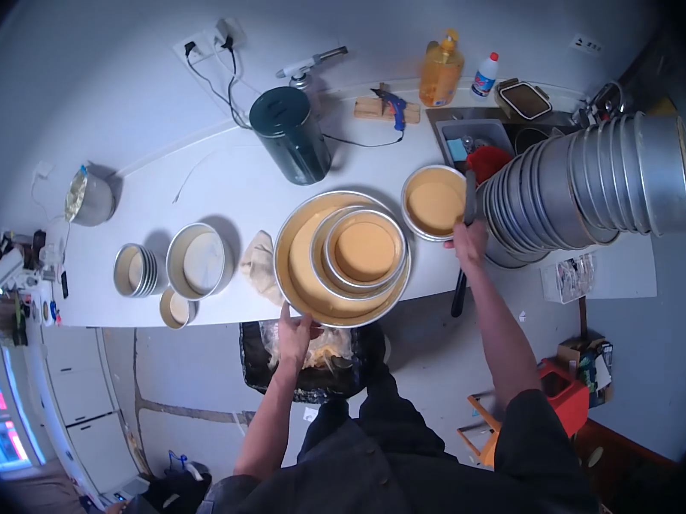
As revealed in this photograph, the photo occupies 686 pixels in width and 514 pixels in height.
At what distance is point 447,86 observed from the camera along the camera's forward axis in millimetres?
609

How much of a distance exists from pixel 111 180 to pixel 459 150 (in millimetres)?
1339

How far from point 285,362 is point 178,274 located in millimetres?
475

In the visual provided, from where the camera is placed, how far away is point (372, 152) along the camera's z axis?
0.700 meters

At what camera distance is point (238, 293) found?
2.418 ft

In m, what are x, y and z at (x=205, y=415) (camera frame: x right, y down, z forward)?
(-0.947, 1.120, 1.417)

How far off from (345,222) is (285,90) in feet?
1.067

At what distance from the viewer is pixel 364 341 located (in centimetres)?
83.9

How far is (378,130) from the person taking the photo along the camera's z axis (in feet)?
2.311

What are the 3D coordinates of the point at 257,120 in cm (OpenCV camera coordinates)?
(-17.9, -28.8, 48.2)

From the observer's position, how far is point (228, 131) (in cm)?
76.7

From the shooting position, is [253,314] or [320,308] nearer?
[320,308]

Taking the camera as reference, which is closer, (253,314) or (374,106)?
(374,106)

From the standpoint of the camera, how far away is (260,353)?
100.7 centimetres

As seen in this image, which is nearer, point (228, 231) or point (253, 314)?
point (228, 231)

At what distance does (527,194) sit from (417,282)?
0.363 metres

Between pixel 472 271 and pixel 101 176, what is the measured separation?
1248 mm

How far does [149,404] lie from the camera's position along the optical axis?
1424mm

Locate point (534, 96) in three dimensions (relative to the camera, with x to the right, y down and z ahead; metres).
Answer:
(0.674, -0.550, 0.603)

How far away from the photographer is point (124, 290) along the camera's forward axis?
0.625m

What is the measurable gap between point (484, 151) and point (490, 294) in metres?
0.567
